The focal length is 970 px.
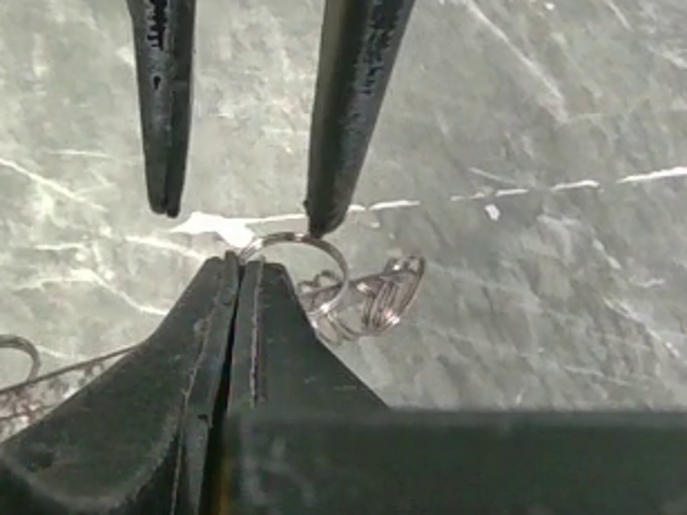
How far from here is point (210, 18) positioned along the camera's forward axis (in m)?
0.45

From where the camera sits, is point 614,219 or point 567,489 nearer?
point 567,489

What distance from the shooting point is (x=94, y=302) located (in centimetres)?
39.2

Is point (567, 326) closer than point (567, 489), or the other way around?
point (567, 489)

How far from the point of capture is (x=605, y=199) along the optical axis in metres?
0.49

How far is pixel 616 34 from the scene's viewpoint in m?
0.52

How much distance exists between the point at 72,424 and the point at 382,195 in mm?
368

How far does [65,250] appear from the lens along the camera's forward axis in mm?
394

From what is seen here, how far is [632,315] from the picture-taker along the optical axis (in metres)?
0.47

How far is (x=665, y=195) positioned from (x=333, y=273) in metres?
0.19

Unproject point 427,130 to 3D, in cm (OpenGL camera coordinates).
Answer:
(4.0, 6.2, -46.6)

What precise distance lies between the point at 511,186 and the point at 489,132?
0.03 metres

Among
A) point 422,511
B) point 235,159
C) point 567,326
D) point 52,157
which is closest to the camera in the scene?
point 422,511

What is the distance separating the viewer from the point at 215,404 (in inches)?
3.61

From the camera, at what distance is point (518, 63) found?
49.5 cm

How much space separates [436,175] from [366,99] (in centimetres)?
32.7

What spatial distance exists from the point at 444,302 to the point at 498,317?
0.03m

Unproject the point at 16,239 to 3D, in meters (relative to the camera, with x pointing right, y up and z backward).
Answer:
(-0.133, 0.007, -0.388)

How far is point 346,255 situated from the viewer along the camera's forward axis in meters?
0.43

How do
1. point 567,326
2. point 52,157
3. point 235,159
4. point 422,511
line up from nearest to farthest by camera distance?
1. point 422,511
2. point 52,157
3. point 235,159
4. point 567,326

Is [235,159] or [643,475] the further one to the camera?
[235,159]

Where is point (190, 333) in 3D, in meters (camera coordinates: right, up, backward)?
(-0.017, -0.008, -0.110)
